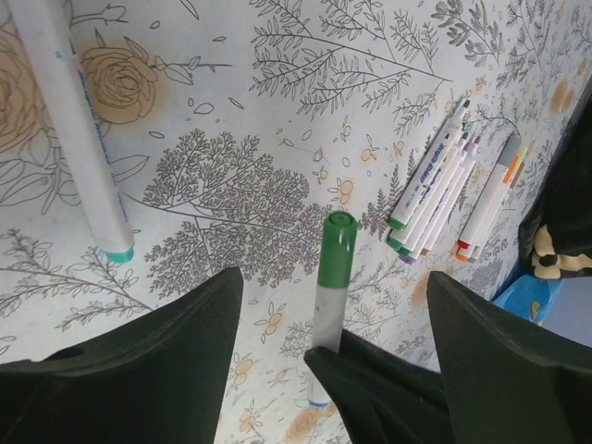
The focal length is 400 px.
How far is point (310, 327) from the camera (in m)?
0.291
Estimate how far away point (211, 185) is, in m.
0.183
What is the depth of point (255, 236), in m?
0.215
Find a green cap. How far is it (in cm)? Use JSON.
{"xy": [339, 236], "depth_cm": 14.4}
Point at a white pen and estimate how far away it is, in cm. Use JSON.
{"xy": [39, 18], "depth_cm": 11.7}
